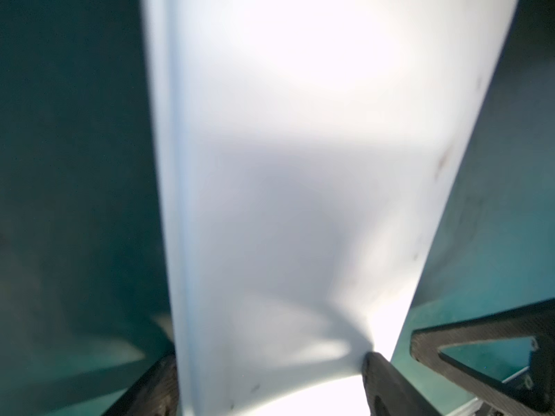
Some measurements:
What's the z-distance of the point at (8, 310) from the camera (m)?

Approximately 0.061 metres.

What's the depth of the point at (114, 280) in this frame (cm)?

It's about 7.0 centimetres away.

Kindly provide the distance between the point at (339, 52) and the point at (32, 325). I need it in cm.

It comes to 10.6 centimetres.

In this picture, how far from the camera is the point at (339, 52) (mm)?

Roughly 52 millimetres.

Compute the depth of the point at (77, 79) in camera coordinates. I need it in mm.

The depth is 51 millimetres.

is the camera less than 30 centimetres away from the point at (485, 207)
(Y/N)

Y.

